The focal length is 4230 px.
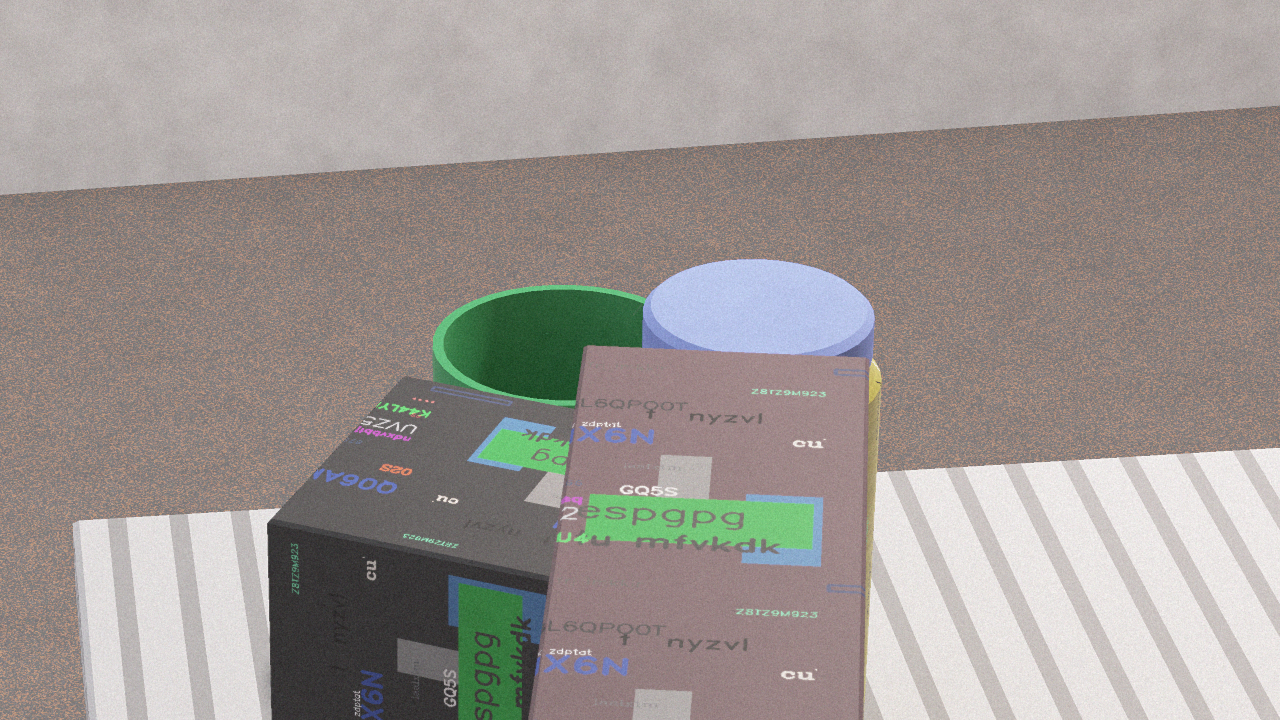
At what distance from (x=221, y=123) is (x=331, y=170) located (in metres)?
0.10

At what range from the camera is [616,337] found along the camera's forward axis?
4.071 feet

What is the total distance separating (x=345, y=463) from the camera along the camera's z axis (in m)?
0.88

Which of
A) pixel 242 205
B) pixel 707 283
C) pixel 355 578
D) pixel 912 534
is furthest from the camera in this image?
pixel 242 205

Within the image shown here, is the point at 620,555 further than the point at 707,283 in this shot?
No

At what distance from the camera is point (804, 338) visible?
3.586 feet

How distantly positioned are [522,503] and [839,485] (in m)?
0.14

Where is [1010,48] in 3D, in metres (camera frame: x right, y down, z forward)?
(0.317, -0.267, 3.627)

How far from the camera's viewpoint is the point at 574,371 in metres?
1.25

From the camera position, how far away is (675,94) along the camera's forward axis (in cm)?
358.0

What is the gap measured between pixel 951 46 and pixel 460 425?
275.1cm

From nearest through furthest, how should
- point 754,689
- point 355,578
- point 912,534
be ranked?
1. point 754,689
2. point 355,578
3. point 912,534

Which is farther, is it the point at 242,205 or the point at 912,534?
the point at 242,205

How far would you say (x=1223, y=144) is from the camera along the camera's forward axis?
3.63 meters

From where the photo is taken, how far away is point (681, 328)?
3.598 feet

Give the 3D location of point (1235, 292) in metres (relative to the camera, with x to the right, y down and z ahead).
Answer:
(0.475, -0.054, 3.377)

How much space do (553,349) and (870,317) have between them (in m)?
0.16

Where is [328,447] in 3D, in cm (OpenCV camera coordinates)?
(-22.9, 6.4, 311.6)

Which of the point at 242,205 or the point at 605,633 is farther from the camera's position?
the point at 242,205

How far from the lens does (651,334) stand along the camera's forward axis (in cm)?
110.0

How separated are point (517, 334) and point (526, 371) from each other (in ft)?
0.04

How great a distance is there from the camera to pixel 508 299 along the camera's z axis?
123.4cm

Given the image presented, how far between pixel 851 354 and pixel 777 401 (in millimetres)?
329
